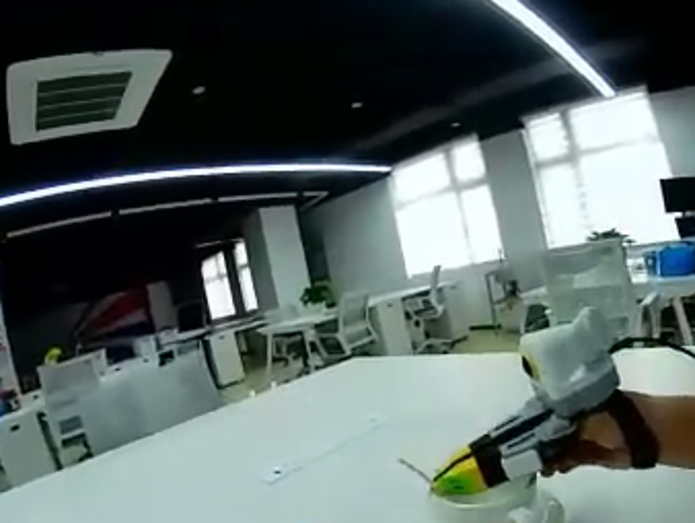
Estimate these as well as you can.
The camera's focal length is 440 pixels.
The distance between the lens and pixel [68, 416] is 243 cm.
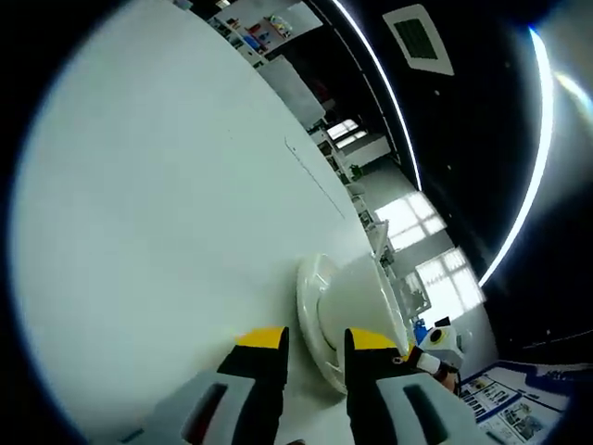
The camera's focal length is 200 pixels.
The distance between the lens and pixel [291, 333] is 14 cm.
